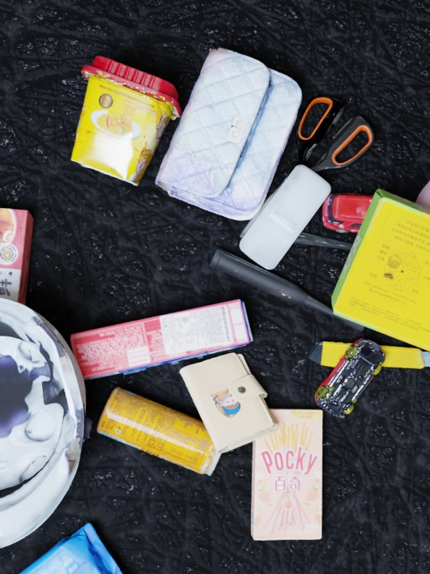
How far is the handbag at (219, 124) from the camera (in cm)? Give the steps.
Edge pixels: (260, 62), (202, 208)
Real span across the view: about 19.7 cm
Apparent span = sqrt((260 - 202)^2 + (208 - 62)^2) = 157 px
Focal length: about 730 px
Distance from the camera = focal length * real span / apparent span = 730 * 19.7 / 157 = 91.6 cm
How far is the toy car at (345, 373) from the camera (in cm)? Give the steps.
Edge pixels: (374, 341), (326, 412)
Real span across the view: about 10.6 cm
Apparent span = sqrt((374 - 326)^2 + (412 - 341)^2) = 86 px
Distance from the camera = focal length * real span / apparent span = 730 * 10.6 / 86 = 90.0 cm
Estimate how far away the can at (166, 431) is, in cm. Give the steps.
Edge pixels: (103, 408), (220, 455)
Real span across the view: about 14.9 cm
Apparent span = sqrt((220 - 103)^2 + (455 - 408)^2) = 126 px
Distance from the camera = focal length * real span / apparent span = 730 * 14.9 / 126 = 86.3 cm
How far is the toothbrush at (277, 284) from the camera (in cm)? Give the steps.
Edge pixels: (211, 258), (363, 328)
Real span across the view: about 21.3 cm
Apparent span = sqrt((363 - 211)^2 + (328 - 258)^2) = 167 px
Distance from the camera = focal length * real span / apparent span = 730 * 21.3 / 167 = 93.1 cm
